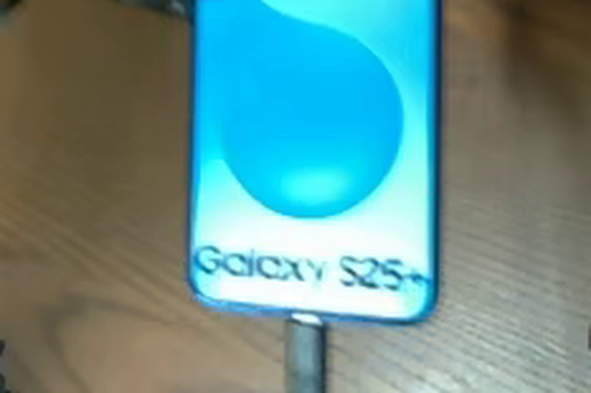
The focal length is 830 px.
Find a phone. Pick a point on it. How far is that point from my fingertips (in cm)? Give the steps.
Where the fingertips would meet: pixel (271, 387), depth: about 9.5 cm
Phone: pixel (313, 237), depth: about 23.1 cm
Ahead = object depth - fingertip depth = 23.1 - 9.5 = 13.6 cm
Right of the fingertips: about 1.1 cm
Down from the fingertips: about 0.8 cm
Distance = sqrt(ahead^2 + right^2 + down^2) = sqrt(13.6^2 + 1.1^2 + 0.8^2) = 13.7 cm
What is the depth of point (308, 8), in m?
0.238
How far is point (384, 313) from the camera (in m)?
0.222
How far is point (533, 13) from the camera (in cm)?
34.8
